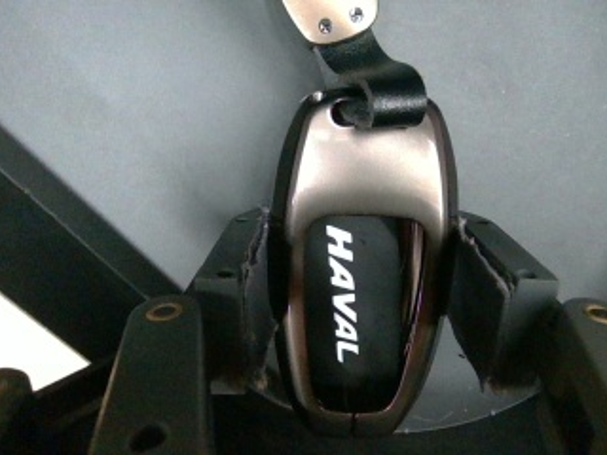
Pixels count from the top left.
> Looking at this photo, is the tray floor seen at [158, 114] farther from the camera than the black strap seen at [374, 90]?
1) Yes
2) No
1
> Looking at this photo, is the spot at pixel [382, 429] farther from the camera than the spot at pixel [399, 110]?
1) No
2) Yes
2
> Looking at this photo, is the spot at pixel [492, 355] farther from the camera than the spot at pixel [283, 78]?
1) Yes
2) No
2
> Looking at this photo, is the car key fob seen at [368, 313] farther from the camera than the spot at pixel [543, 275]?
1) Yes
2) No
1
